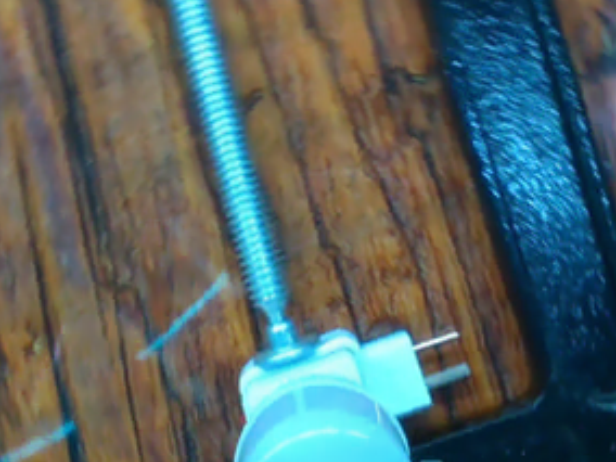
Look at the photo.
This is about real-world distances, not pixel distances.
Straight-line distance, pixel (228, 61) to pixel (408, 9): 7 cm.
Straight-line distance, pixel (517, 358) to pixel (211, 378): 11 cm.
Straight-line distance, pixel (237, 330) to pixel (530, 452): 11 cm.
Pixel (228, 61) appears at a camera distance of 36 cm.
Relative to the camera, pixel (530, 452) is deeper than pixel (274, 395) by 6 cm.
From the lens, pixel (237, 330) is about 36 cm away.
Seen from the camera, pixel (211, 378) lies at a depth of 36 cm.
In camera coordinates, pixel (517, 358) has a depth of 36 cm.
